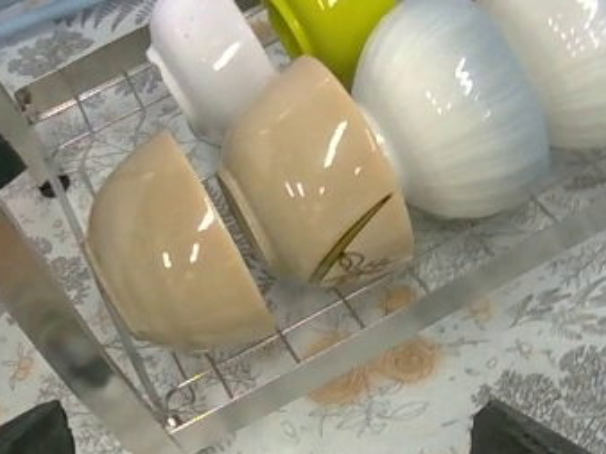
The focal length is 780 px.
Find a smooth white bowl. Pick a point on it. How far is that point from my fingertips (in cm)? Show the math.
Where the fingertips would meet: pixel (268, 420), depth ≈ 14.9 cm
Smooth white bowl: pixel (447, 99), depth ≈ 34.9 cm
Ahead = object depth - fingertip depth = 34.9 - 14.9 = 20.0 cm
Right of the fingertips ≈ 7.9 cm
Down from the fingertips ≈ -12.0 cm
Distance = √(ahead² + right² + down²) = √(20.0² + 7.9² + (-12.0)²) = 24.6 cm
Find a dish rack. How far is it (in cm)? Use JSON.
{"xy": [156, 379], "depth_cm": 45.4}
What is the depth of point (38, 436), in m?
0.129
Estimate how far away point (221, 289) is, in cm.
34.2
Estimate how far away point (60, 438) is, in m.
0.143
